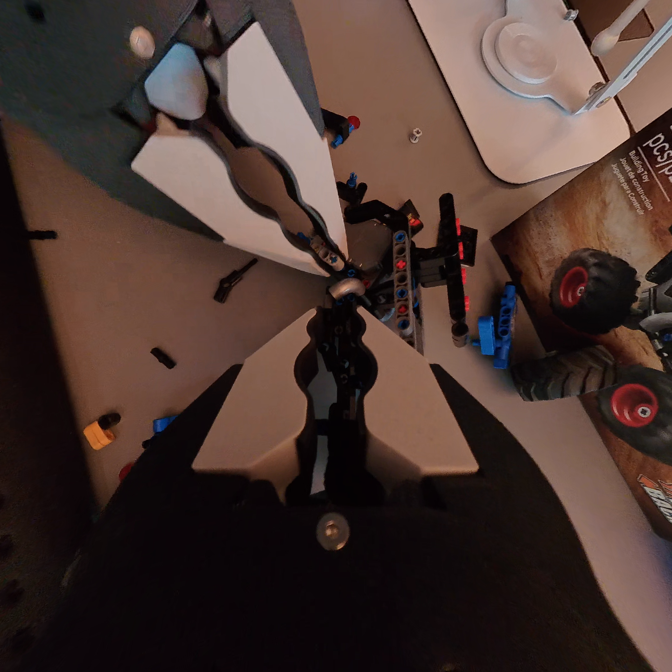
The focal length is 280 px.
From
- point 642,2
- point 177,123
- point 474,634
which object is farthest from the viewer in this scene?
point 642,2

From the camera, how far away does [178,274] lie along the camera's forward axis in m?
0.190

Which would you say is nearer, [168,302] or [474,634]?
[474,634]

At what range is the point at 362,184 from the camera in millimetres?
214

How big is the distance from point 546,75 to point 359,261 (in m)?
0.277

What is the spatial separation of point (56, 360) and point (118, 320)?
0.125 feet

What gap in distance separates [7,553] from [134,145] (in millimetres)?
196

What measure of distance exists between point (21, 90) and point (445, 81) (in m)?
0.299

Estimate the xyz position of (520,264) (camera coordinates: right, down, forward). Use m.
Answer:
(0.142, -0.055, 0.217)

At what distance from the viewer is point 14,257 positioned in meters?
0.165

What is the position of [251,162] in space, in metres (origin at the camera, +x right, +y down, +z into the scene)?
(-0.063, -0.129, 0.210)

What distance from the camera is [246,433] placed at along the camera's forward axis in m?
0.071

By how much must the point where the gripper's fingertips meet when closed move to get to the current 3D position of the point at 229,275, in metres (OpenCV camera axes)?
(-0.072, -0.026, 0.038)

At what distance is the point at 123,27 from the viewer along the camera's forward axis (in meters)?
0.078

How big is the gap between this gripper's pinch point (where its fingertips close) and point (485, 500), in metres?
0.110

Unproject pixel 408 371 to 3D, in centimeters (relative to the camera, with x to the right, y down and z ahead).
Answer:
(2.3, 1.1, 9.1)

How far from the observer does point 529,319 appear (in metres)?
0.228

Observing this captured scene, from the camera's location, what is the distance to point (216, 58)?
0.098m

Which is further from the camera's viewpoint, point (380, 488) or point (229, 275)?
point (229, 275)

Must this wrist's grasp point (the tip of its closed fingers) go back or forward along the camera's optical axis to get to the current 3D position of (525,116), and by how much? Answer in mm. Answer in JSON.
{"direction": "forward", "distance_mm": 103}

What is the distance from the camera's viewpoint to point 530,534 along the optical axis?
0.173 feet

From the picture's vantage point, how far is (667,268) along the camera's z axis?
143 millimetres

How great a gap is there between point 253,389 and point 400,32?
0.342 meters

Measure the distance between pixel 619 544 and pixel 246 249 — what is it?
12.85 inches

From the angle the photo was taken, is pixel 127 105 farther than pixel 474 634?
Yes

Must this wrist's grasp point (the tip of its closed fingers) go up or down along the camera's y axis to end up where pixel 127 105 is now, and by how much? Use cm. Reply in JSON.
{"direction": "up", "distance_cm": 5.9}

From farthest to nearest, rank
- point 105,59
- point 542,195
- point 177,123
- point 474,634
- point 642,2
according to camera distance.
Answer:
point 542,195, point 642,2, point 177,123, point 105,59, point 474,634
